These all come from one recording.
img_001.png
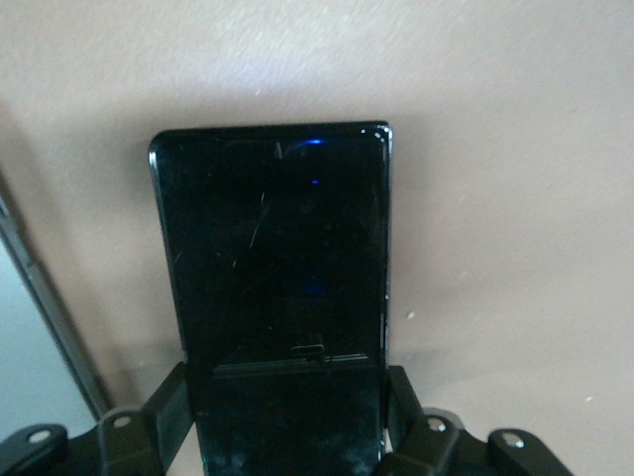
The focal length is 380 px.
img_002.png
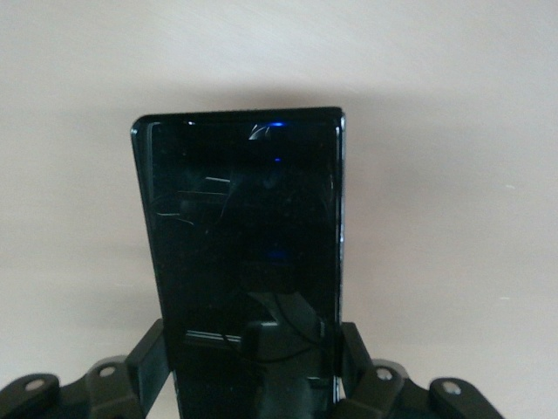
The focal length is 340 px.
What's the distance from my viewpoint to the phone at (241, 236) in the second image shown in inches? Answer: The picture puts the phone at (241, 236) in the second image shown at a depth of 4.6in.
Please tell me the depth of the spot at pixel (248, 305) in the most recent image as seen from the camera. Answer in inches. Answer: The spot at pixel (248, 305) in the most recent image lies at roughly 4.9in from the camera.
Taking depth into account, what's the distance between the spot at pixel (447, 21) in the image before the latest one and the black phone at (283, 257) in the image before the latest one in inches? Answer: A straight line from the spot at pixel (447, 21) in the image before the latest one to the black phone at (283, 257) in the image before the latest one would be 3.3in long.
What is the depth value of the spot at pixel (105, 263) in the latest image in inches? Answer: The depth of the spot at pixel (105, 263) in the latest image is 9.3in.
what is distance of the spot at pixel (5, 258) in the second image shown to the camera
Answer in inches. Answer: The camera sees the spot at pixel (5, 258) in the second image shown at a depth of 9.3in.
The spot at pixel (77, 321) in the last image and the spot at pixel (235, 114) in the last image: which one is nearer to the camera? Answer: Looking at the spot at pixel (77, 321) in the last image and the spot at pixel (235, 114) in the last image, the camera sits closer to the spot at pixel (235, 114) in the last image.
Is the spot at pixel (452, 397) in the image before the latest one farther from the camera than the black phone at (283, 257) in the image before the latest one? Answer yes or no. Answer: yes
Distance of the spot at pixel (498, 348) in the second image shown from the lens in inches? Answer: The scene depth at the spot at pixel (498, 348) in the second image shown is 10.1in.
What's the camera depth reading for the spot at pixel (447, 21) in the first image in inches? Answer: Relative to the camera, the spot at pixel (447, 21) in the first image sits at a depth of 4.4in.
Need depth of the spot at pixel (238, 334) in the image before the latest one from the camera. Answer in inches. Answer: The spot at pixel (238, 334) in the image before the latest one lies at roughly 4.9in from the camera.
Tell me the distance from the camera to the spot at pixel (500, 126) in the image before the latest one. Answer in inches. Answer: The spot at pixel (500, 126) in the image before the latest one appears at a camera distance of 4.8in.
